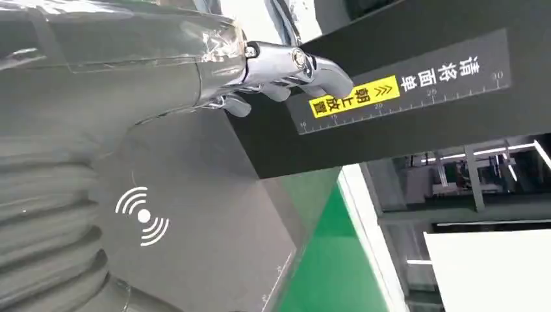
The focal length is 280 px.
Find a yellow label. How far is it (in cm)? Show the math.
Position in the image: (379, 90)
Edge pixels: (312, 110), (397, 85)
Apparent size = sqrt((397 - 312)^2 + (110 - 85)^2) = 89 px
Actual size ≈ 8.6 cm
Distance from the camera = focal length * actual size / apparent size = 280 * 8.6 / 89 = 27.1 cm
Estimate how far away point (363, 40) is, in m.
0.245
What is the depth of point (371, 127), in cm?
28.2
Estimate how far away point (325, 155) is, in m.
0.324
